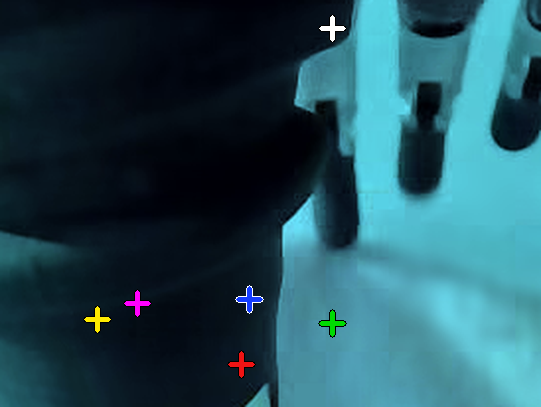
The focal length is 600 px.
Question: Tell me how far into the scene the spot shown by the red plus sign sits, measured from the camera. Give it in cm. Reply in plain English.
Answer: I'd say 7.4 cm.

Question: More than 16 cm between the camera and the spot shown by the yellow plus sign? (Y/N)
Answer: N

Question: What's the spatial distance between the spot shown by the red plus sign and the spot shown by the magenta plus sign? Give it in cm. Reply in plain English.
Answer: About 1.7 cm.

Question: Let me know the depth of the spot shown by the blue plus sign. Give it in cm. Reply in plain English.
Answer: It's about 7.1 cm away.

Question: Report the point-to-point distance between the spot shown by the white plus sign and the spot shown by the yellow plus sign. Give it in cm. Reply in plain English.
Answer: It comes to 3.7 cm.

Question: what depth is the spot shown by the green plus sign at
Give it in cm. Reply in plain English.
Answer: Roughly 20.1 cm.

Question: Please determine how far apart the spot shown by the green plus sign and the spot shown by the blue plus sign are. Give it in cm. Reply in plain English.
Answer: ~13.5 cm

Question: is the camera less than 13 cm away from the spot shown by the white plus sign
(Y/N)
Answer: Y

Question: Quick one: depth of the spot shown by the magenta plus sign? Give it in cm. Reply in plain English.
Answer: Estimated at 6.4 cm.

